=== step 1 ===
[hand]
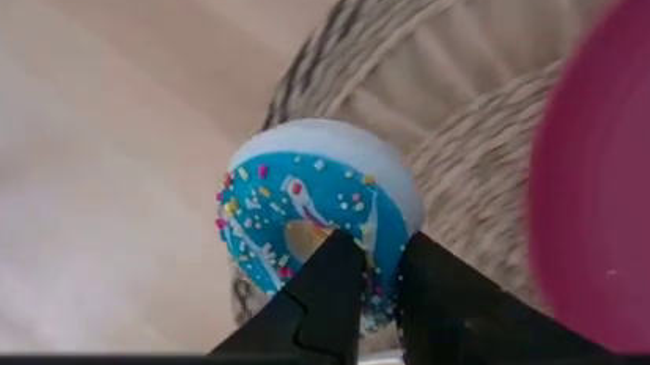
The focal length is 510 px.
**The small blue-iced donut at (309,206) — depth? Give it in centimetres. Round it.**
10 centimetres.

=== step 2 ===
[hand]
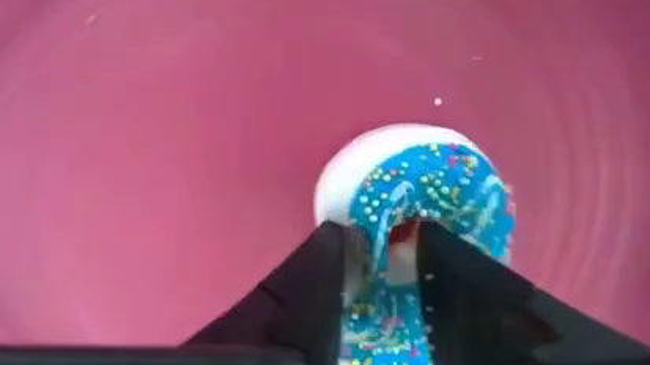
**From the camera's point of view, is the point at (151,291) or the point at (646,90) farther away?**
The point at (151,291).

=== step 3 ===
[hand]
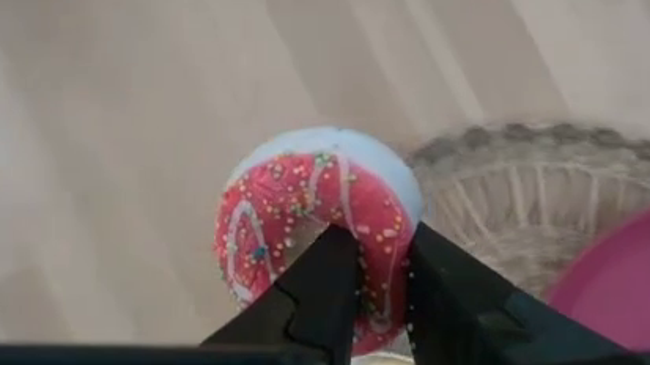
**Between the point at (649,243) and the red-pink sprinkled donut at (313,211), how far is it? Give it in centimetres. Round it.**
28 centimetres.

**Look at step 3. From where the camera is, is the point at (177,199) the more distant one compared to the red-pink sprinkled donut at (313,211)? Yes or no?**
Yes.

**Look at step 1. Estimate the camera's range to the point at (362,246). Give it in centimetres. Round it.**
10 centimetres.

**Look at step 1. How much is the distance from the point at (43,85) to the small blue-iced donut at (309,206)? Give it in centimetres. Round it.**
26 centimetres.

